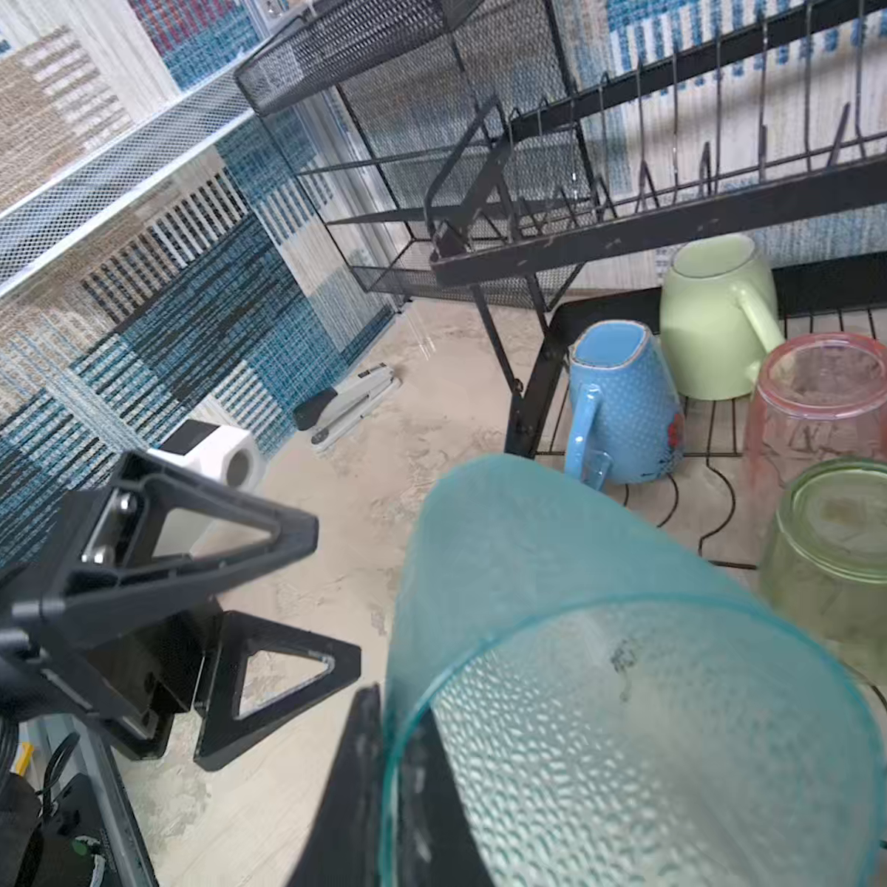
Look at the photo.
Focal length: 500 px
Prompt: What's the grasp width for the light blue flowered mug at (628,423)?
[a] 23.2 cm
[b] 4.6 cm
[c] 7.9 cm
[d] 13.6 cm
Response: c

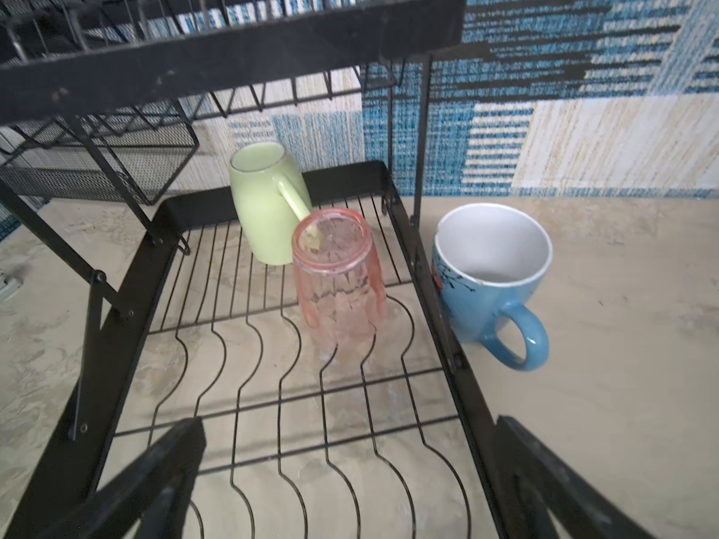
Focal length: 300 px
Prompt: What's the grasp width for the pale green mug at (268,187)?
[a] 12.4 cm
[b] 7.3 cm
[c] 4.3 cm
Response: b

